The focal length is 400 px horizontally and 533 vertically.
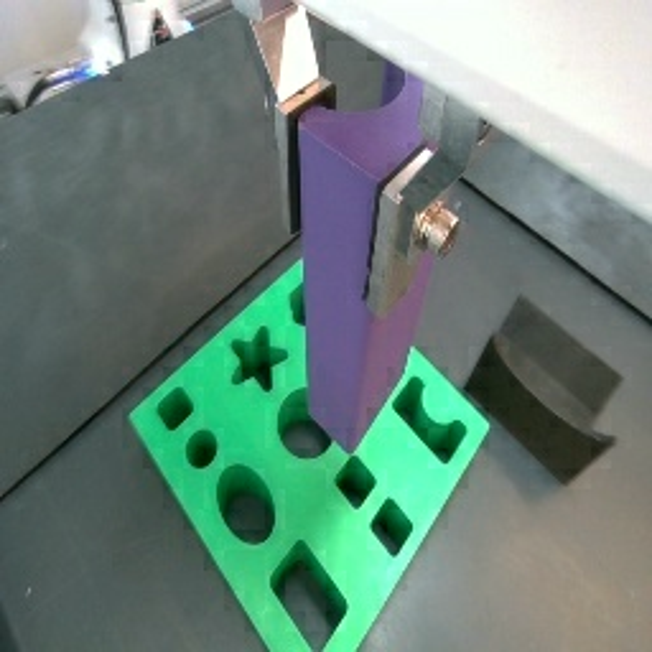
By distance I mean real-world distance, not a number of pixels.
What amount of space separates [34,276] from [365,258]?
1.081 ft

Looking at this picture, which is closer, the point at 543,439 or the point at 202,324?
the point at 543,439

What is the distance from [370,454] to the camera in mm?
343

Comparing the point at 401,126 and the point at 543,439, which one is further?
the point at 543,439

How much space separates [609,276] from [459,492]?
1.075 ft

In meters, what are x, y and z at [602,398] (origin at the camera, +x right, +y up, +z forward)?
(0.304, -0.056, 0.422)

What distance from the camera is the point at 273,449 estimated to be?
34.0 cm

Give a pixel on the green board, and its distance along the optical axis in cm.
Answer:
(243, 500), 36.4 cm

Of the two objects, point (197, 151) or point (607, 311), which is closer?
point (197, 151)

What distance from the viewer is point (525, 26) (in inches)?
2.57

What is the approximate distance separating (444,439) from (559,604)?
0.14m

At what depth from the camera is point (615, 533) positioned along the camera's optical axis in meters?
0.37

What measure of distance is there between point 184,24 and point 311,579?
61.6 centimetres

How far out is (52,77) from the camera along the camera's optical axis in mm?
550

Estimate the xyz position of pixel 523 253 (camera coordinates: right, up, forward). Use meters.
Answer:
(0.279, 0.077, 0.540)

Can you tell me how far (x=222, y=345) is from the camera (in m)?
0.38

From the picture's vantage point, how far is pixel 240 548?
30.1cm

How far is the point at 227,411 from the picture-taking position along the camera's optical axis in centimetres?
35.3
